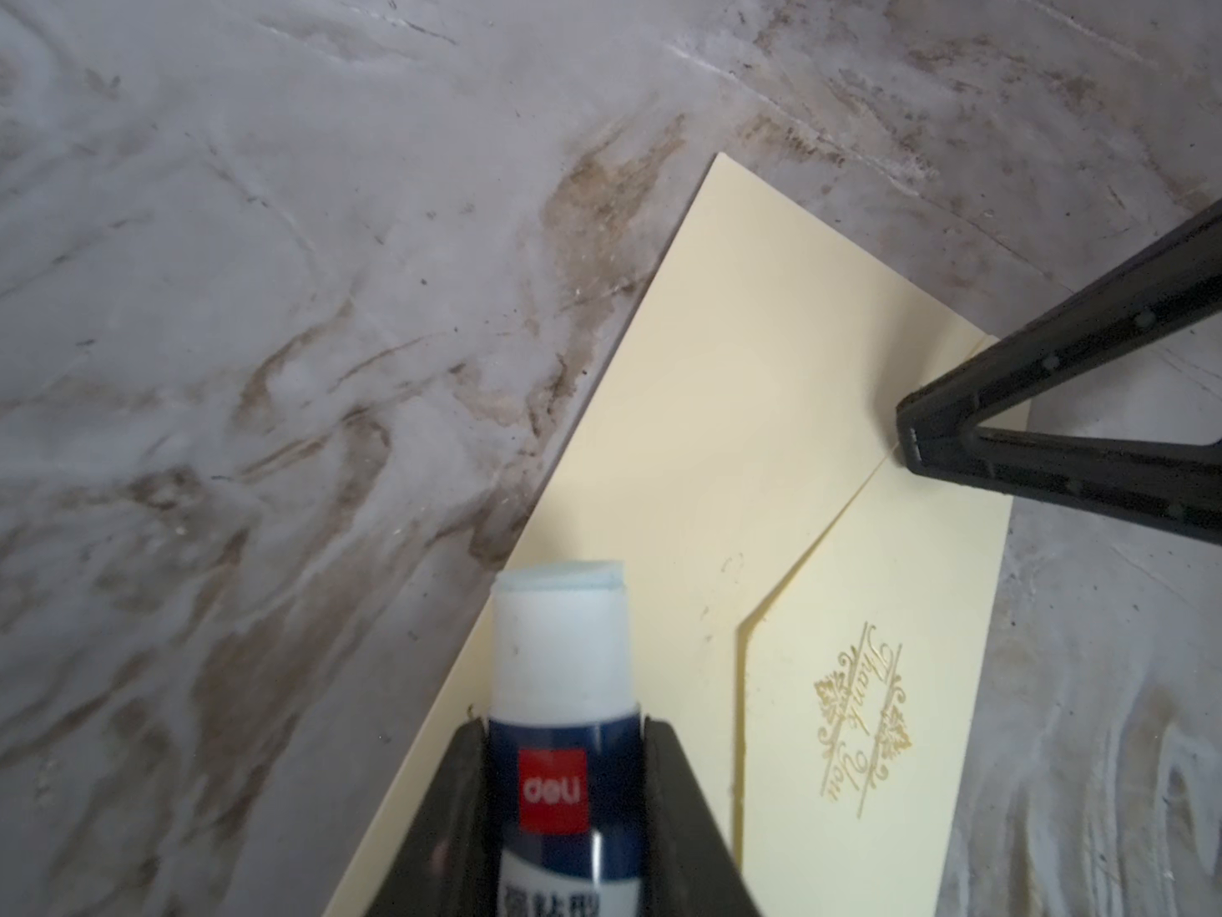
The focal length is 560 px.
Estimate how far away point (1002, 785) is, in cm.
12.7
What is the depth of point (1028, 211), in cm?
18.2
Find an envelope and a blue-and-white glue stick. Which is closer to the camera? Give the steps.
Envelope: pixel (729, 448), depth ≈ 13.3 cm
Blue-and-white glue stick: pixel (563, 710), depth ≈ 8.3 cm
Compare the depths: 8.3 < 13.3
Answer: blue-and-white glue stick
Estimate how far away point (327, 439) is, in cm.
11.3
